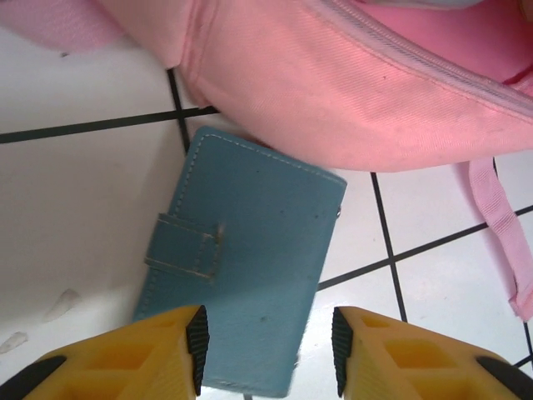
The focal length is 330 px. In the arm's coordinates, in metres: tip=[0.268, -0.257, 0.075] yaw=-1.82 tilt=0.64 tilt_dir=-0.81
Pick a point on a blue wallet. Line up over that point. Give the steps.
Blue wallet: at (251, 251)
Where the gripper would land: (222, 286)
Gap right in the image ≈ 0.013 m
Gap up in the image ≈ 0.015 m
Image right, in the arm's axes = (cos(yaw), sin(yaw)) = (cos(-1.82), sin(-1.82)) = (-0.247, -0.969)
Image up, in the arm's axes = (-sin(yaw), cos(yaw)) = (0.969, -0.247)
Move = gap right × image right + gap up × image up = 0.013 × (-0.247, -0.969) + 0.015 × (0.969, -0.247) = (0.011, -0.016) m
New position = tip + move = (0.268, -0.257) + (0.011, -0.016) = (0.279, -0.273) m
Length of the move = √(0.011² + (-0.016)²) = 0.019 m
Lined up before moving (within 0.02 m)? 0.019 < 0.02, so yes
